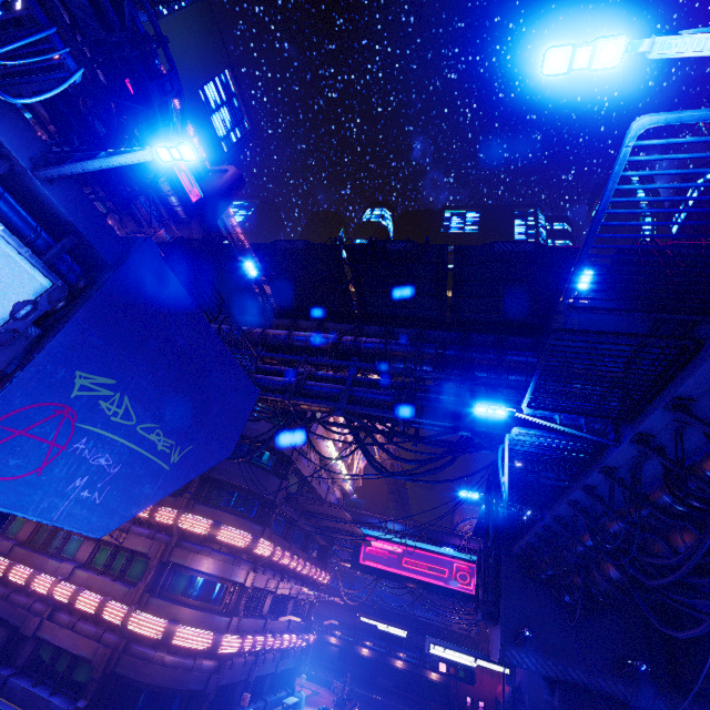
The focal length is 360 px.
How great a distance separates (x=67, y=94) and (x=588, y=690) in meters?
28.9

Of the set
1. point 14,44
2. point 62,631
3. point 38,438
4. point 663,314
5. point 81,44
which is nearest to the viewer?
point 14,44

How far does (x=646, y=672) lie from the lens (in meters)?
17.1

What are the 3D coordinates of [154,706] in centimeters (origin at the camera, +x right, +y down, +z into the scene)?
(-953, 1671, 1689)

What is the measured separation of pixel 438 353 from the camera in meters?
15.9

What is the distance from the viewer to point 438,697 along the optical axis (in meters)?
48.3

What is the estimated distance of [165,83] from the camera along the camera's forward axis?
14.4 metres

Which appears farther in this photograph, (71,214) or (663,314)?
(71,214)

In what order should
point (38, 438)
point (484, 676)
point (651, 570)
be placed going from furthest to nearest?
point (484, 676) → point (651, 570) → point (38, 438)

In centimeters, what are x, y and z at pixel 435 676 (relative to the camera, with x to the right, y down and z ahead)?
(1119, 4470, 4941)

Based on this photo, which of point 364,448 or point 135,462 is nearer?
point 135,462

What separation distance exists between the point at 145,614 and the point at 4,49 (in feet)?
72.7

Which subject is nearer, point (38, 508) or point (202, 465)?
point (38, 508)

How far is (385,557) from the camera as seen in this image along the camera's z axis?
3884 centimetres

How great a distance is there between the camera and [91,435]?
25.8ft

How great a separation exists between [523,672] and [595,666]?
2236cm

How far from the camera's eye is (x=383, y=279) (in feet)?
50.3

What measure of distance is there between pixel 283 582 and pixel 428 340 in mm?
21162

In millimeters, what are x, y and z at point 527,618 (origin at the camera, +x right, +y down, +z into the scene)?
(8959, 13684, 18438)

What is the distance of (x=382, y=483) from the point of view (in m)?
78.6

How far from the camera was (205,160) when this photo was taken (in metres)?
56.2

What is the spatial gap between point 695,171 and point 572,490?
1005cm

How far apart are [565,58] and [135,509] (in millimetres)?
11904
